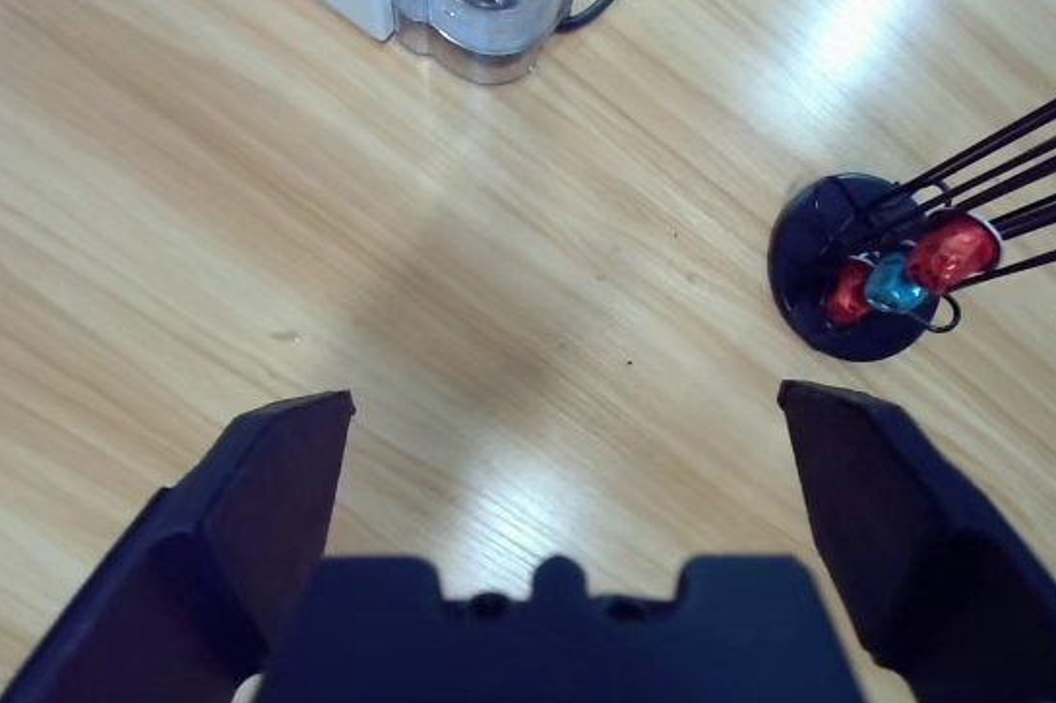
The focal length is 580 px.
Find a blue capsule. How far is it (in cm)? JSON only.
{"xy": [892, 293], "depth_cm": 27.4}
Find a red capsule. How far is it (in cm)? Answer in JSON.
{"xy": [960, 244], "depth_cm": 24.2}
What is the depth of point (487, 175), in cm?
30.5
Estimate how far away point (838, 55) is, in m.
0.34
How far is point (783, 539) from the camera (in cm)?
33.3
